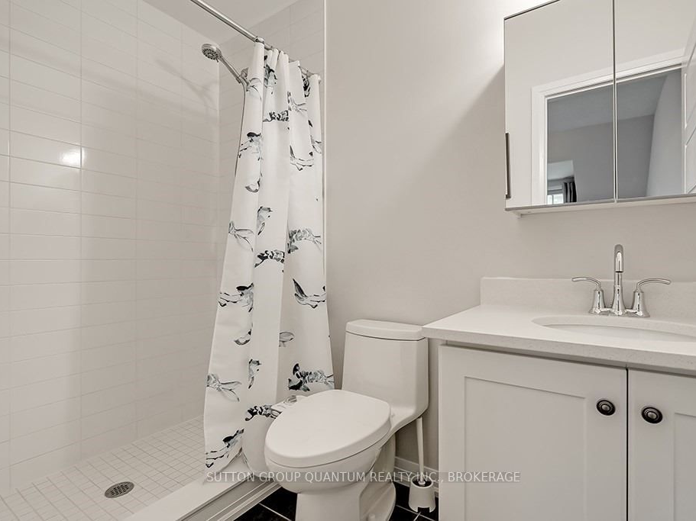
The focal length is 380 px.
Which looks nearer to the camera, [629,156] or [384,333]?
[629,156]

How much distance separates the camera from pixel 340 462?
108 centimetres

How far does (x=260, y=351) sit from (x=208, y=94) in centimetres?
176

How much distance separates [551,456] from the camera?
86 cm

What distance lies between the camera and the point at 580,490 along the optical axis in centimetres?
82

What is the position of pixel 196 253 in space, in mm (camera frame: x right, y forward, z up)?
(-936, 2390, 42)

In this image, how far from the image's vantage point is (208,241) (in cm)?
246

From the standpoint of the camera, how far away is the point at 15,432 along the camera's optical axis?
166 centimetres

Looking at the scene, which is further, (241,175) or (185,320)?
(185,320)

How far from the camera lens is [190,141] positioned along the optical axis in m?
2.35

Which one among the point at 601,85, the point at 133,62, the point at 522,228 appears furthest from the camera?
the point at 133,62

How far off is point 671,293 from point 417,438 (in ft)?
3.47

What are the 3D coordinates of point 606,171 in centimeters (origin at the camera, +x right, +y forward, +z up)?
(80, 113, 28)

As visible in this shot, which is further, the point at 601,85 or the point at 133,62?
the point at 133,62

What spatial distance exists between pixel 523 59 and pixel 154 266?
2.04 meters

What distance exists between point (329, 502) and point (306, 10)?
2.23 metres

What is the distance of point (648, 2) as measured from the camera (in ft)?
3.53

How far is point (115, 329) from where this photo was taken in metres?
2.00

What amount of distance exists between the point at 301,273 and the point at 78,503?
1.25m

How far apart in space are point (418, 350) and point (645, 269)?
800 millimetres

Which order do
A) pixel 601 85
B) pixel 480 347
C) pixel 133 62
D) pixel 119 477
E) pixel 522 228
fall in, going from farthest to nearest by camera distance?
pixel 133 62, pixel 119 477, pixel 522 228, pixel 601 85, pixel 480 347

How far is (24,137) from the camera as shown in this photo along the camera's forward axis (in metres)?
1.70

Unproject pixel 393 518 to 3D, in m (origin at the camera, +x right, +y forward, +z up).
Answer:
(0.17, 1.43, -0.98)
